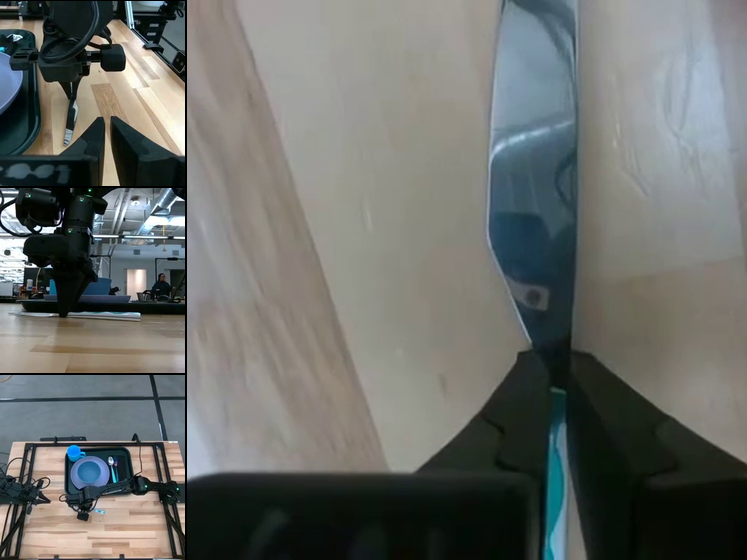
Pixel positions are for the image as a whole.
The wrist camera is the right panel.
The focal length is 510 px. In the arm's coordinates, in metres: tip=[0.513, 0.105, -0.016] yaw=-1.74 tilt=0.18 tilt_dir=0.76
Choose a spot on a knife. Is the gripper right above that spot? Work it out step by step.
Knife: at (534, 187)
Spot straight below the gripper: (554, 369)
Error right in the image ≈ -0.004 m
Error up in the image ≈ 0.039 m
Image right, in the arm's axes = (cos(yaw), sin(yaw)) = (cos(-1.74), sin(-1.74)) = (-0.168, -0.986)
Image up, in the arm's axes = (-sin(yaw), cos(yaw)) = (0.986, -0.168)
Move = error right · image right + error up · image up = -0.004 · (-0.168, -0.986) + 0.039 · (0.986, -0.168) = (0.039, -0.003) m
Target = tip + move = (0.513, 0.105) + (0.039, -0.003) = (0.552, 0.102) m
Distance to move = √(0.039² + (-0.003)²) = 0.039 m
Lined up (within 0.02 m)? 0.039 ≥ 0.02, so no
